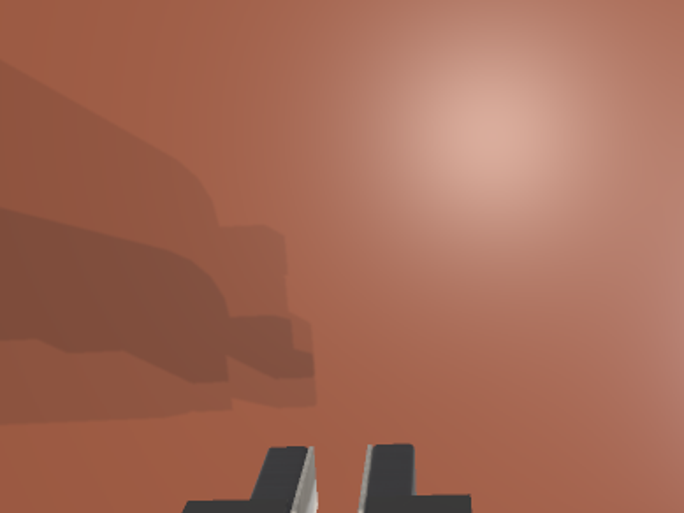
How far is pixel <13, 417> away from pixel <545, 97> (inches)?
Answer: 6.0 in
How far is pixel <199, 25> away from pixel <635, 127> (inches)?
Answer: 4.0 in
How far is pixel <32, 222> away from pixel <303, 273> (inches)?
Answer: 2.6 in
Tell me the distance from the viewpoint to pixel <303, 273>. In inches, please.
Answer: 7.6 in
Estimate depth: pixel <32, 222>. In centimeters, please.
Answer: 19.6 cm
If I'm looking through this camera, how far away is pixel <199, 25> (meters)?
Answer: 0.179 m
